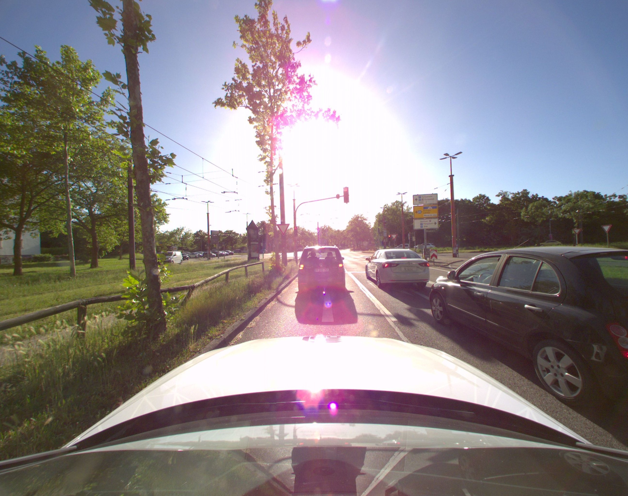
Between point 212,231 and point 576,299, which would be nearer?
point 576,299

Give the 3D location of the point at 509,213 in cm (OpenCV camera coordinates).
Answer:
(5003, -863, 6136)

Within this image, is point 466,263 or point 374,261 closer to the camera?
point 466,263

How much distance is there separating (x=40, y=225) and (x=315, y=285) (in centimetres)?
3688

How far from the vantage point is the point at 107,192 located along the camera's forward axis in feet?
70.8

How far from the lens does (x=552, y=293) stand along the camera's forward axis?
2.50 meters

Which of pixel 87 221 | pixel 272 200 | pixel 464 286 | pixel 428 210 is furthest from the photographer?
pixel 87 221

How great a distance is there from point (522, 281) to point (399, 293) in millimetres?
4599

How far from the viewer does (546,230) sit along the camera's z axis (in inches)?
2209

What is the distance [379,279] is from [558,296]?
6.40 meters

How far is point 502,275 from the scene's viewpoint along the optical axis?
3220mm

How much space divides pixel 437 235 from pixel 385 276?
65.0 m

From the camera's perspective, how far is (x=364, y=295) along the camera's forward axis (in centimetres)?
744

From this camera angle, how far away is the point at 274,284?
8827mm

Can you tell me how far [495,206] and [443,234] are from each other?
48.6 feet

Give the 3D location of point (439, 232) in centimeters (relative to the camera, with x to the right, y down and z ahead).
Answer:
(3377, -392, 6574)

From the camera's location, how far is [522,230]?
5897 cm

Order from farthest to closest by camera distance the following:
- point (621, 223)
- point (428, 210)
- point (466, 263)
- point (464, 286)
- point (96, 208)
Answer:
point (621, 223) > point (96, 208) > point (428, 210) > point (466, 263) > point (464, 286)

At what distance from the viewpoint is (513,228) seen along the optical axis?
5755 centimetres

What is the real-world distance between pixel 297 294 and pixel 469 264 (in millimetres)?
5225

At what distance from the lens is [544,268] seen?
2.72 metres

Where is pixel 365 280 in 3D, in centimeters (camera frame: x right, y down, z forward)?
(218, 154, 1093)

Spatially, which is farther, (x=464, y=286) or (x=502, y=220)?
(x=502, y=220)
